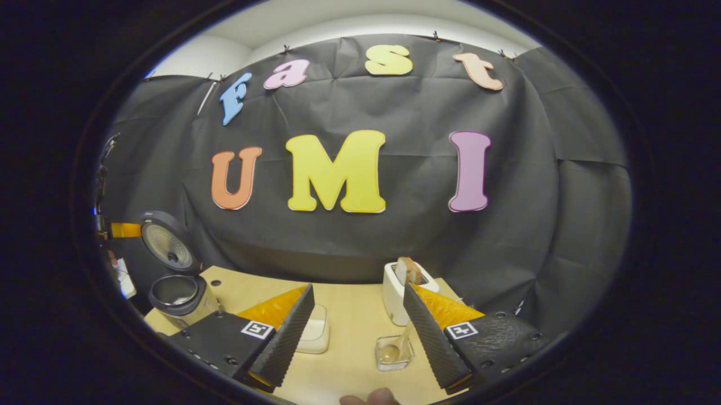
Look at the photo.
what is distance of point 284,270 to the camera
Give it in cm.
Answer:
approx. 74.8cm
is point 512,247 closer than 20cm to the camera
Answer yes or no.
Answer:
no
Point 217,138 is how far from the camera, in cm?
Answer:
approx. 65.6cm
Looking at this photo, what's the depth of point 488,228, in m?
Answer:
approx. 0.572m
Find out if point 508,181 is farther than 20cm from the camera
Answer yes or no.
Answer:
yes
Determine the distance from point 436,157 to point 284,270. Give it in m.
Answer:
approx. 0.785m
